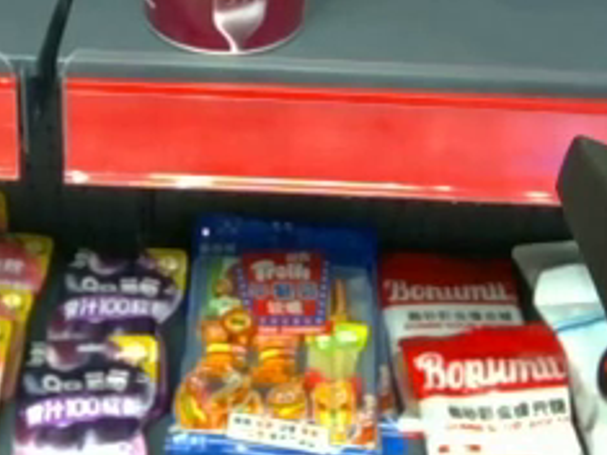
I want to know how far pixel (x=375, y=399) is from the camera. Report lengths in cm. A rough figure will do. 66
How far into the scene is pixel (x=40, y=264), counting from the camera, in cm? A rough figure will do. 69
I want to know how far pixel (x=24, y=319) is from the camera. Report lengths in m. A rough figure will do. 0.66
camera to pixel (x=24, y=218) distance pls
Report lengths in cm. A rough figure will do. 74
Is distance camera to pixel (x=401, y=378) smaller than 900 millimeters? Yes
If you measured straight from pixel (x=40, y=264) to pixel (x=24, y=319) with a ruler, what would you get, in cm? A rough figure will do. 6
